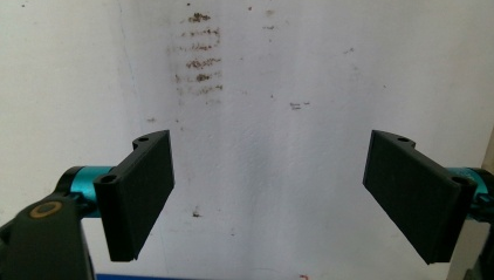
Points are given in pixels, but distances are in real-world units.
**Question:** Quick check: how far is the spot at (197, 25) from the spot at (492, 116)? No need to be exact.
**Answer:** ~249 millimetres.

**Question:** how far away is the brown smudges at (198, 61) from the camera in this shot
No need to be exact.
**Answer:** ~204 millimetres.

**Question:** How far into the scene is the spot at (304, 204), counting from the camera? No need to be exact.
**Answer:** ~242 millimetres.

